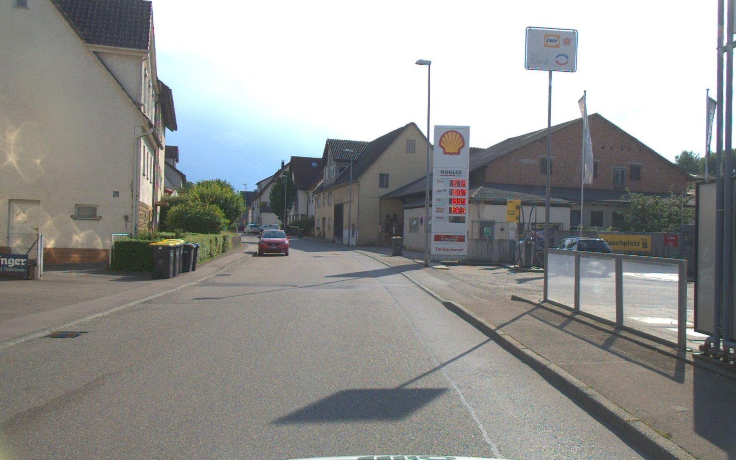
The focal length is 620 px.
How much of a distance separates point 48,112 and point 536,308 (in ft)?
62.7

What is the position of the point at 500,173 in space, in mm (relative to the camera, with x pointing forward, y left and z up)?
(45730, -9353, 3713)

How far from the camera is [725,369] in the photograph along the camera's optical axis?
611 cm

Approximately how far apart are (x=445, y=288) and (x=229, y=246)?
20.5m

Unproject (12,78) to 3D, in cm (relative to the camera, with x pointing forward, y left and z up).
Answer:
(2202, 1287, 502)

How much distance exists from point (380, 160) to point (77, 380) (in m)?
51.0

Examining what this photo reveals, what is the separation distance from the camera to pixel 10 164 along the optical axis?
72.2 feet

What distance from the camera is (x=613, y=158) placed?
4842cm

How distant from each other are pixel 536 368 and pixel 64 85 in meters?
21.0

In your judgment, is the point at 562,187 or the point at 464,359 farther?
the point at 562,187

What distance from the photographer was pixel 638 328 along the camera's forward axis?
842 cm

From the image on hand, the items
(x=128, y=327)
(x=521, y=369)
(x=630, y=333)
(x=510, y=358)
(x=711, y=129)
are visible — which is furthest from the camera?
(x=711, y=129)

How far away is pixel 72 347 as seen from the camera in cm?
817

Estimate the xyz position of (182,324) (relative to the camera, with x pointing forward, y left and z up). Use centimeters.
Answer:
(1008, 312, -153)

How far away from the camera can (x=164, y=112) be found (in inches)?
1438

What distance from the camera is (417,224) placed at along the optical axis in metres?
44.4

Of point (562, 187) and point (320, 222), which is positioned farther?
point (320, 222)

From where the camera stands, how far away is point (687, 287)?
7.20 meters

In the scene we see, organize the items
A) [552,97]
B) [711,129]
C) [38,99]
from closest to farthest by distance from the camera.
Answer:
[552,97] → [38,99] → [711,129]

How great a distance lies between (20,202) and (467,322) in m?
18.7

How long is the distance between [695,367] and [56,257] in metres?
21.8

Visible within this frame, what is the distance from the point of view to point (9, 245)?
22072mm

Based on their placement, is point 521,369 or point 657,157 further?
point 657,157
